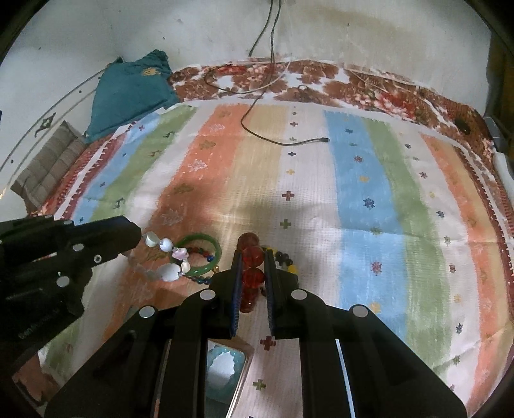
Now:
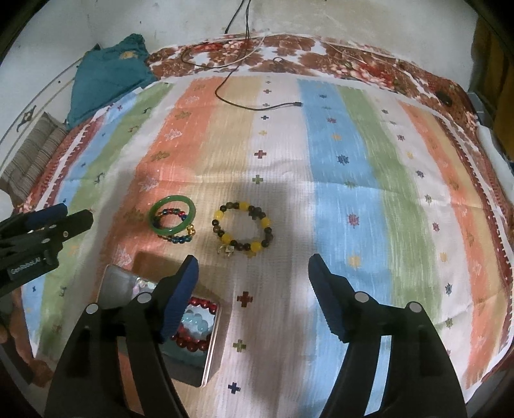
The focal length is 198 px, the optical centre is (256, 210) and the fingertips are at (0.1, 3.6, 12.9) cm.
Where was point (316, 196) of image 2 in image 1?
[343, 244]
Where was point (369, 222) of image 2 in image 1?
[391, 270]
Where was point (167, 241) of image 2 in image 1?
[191, 281]
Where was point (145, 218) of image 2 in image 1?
[168, 255]
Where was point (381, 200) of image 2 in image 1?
[404, 246]
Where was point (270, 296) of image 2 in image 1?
[292, 342]
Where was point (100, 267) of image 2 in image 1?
[118, 299]
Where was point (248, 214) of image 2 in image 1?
[275, 260]
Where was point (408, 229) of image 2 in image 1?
[427, 274]
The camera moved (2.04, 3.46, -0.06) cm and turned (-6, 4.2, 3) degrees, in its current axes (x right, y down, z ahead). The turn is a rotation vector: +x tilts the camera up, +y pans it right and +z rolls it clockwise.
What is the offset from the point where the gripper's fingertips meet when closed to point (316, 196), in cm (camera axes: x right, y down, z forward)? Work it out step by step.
Same point in image 1: (343, 244)
Lens distortion: too large to triangulate
Depth ≈ 27.6 cm
Right of the camera ≈ 8.7 cm
Down from the camera ≈ -2.0 cm
From the fingertips = (right, down, depth) - fingertips = (8.7, -2.0, 27.6) - (0.1, 3.6, 12.9) = (8.6, -5.6, 14.7) cm
Is that point where the fingertips would close? no
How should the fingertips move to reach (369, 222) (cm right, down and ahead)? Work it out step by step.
Same point in image 1: (391, 270)
Lens distortion: too large to triangulate
Depth ≈ 25.6 cm
Right of the camera ≈ 16.5 cm
Down from the camera ≈ 1.8 cm
From the fingertips = (right, down, depth) - fingertips = (16.5, 1.8, 25.6) - (0.1, 3.6, 12.9) = (16.4, -1.8, 12.7) cm
Is that point where the fingertips would close? no
